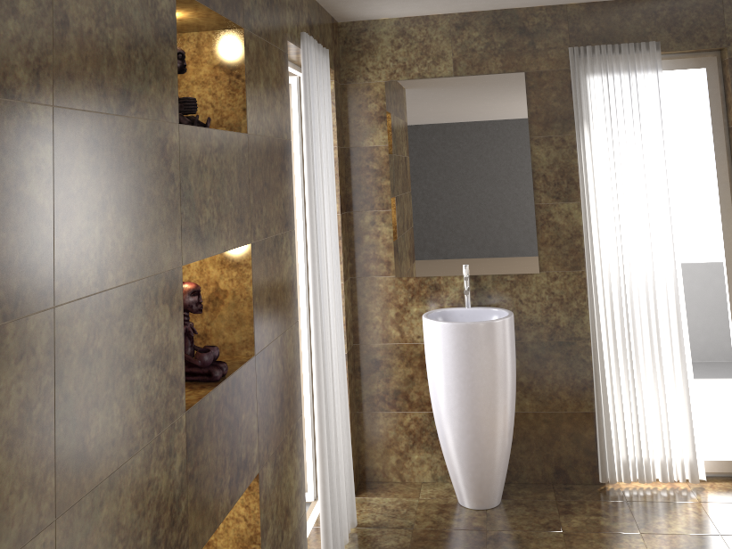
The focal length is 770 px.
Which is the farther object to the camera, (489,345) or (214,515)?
(489,345)

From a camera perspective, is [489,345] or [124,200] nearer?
[124,200]

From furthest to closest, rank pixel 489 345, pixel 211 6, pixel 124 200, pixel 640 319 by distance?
pixel 640 319, pixel 489 345, pixel 211 6, pixel 124 200

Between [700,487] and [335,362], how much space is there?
6.53ft

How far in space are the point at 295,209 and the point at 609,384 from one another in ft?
6.04

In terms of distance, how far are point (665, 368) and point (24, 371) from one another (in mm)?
3514

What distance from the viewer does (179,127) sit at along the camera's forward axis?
76.8 inches

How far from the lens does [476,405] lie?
3.91m

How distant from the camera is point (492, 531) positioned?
386 centimetres

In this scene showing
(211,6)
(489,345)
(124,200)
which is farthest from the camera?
(489,345)

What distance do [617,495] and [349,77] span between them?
251cm

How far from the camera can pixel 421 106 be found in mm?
4168

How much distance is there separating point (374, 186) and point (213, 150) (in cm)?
214

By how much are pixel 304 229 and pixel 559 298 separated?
1.39 metres

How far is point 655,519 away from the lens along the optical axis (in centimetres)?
390

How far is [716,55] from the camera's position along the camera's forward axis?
402 cm

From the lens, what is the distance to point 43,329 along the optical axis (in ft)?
4.54

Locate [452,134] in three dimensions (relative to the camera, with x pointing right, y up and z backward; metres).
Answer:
(0.47, 0.75, -4.16)

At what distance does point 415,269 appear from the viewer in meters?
4.30

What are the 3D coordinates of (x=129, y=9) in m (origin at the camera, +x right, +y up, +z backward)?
(-0.53, 0.59, -1.65)

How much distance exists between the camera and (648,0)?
392 cm

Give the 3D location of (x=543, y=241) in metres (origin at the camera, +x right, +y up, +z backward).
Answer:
(0.94, 0.17, -4.18)

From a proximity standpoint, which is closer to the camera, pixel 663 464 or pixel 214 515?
pixel 214 515
